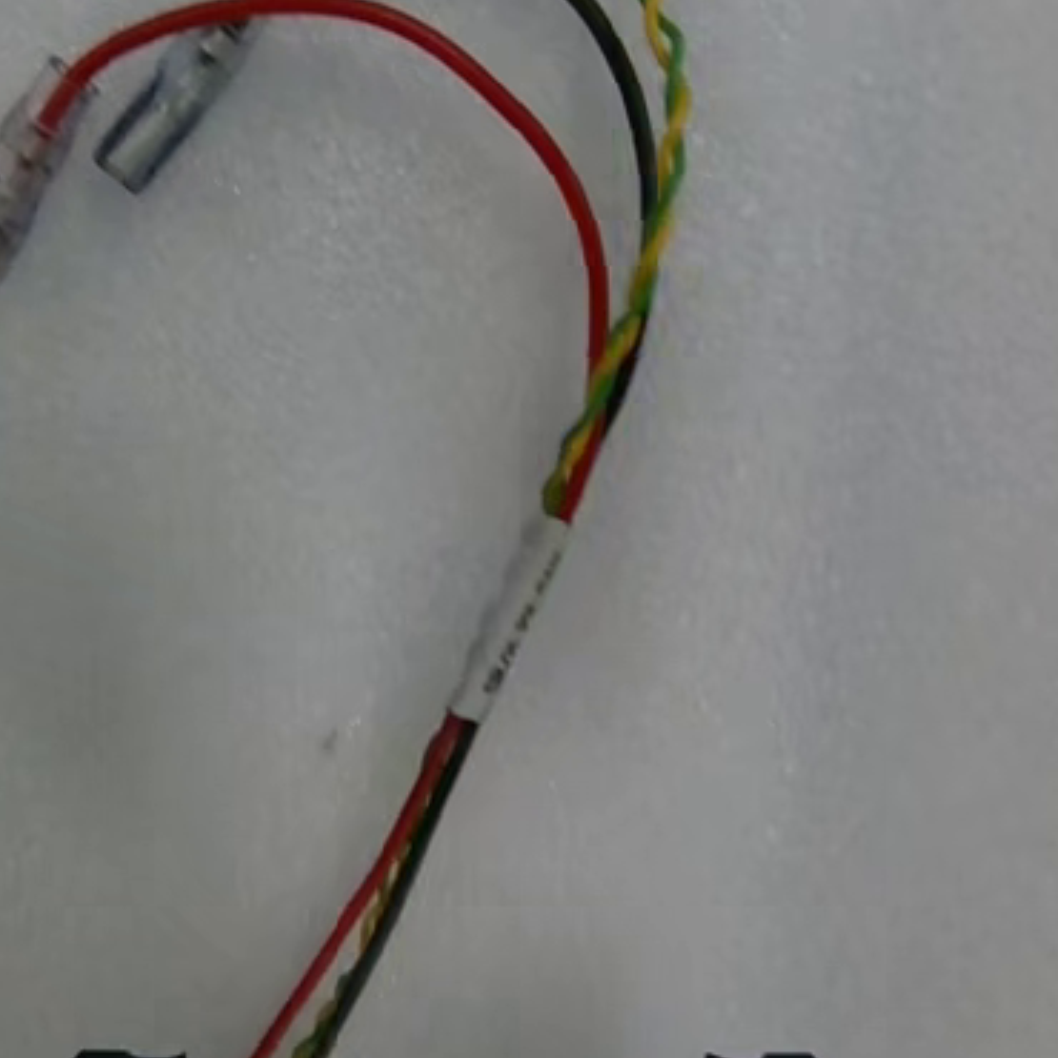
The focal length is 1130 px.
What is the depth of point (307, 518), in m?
0.120
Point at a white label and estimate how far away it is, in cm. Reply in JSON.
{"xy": [501, 639], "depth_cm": 12.1}
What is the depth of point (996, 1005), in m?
0.148
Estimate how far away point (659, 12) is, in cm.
10.7
